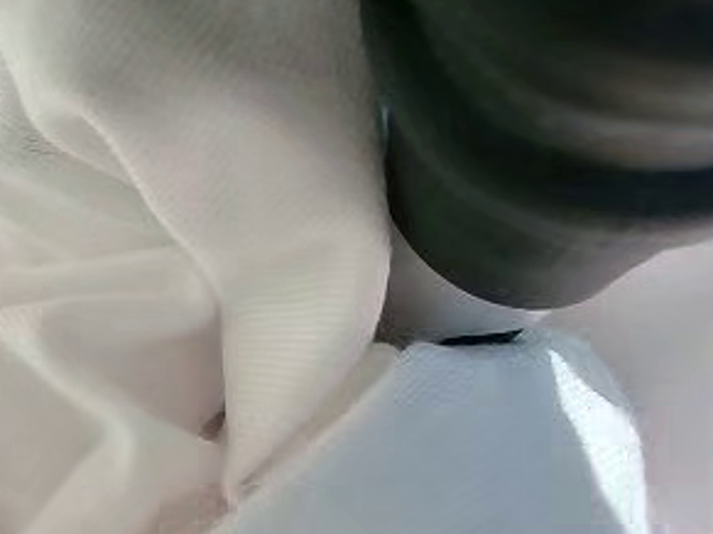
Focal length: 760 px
less depth (the point at (535, 135) vs the point at (550, 503)):
the point at (535, 135)
camera depth of the point at (569, 143):
2.7 in
the point at (623, 118) z-depth:
2.5 in
